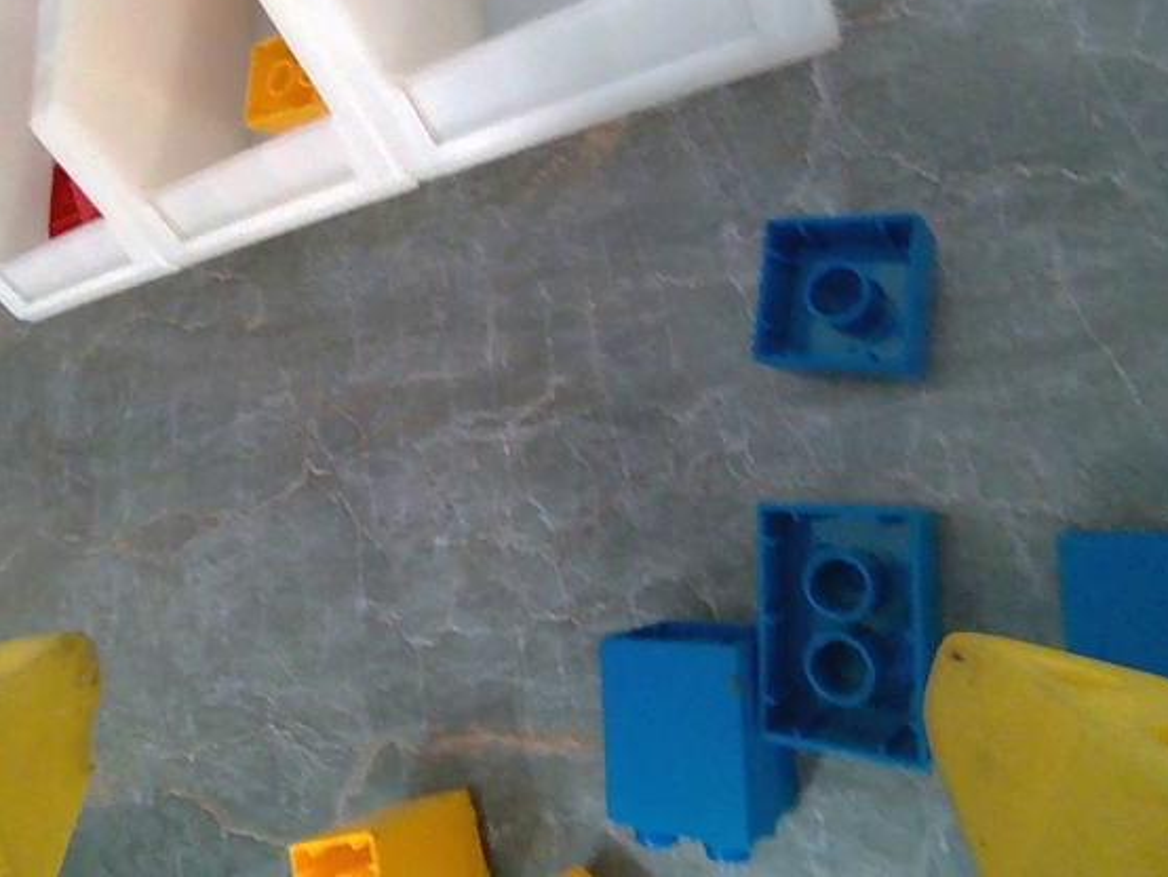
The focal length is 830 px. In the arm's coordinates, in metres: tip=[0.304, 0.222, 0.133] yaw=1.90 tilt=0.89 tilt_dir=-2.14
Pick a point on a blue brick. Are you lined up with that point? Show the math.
Blue brick: pixel (848, 576)
Where the gripper would land if lowered straight down: (800, 609)
Error right in the image: about 0.009 m
Error up in the image: about 0.007 m
Image right, in the arm's axes = (cos(yaw), sin(yaw)) = (cos(1.90), sin(1.90)) = (-0.323, 0.946)
Image up, in the arm's axes = (-sin(yaw), cos(yaw)) = (-0.946, -0.323)
Move = error right * image right + error up * image up = 0.009 * (-0.323, 0.946) + 0.007 * (-0.946, -0.323) = (-0.010, 0.006) m
New position = tip + move = (0.304, 0.222) + (-0.010, 0.006) = (0.294, 0.228) m
Distance to move = sqrt((-0.010)^2 + 0.006^2) = 0.012 m
Lined up (within 0.02 m)? 0.012 < 0.02, so yes
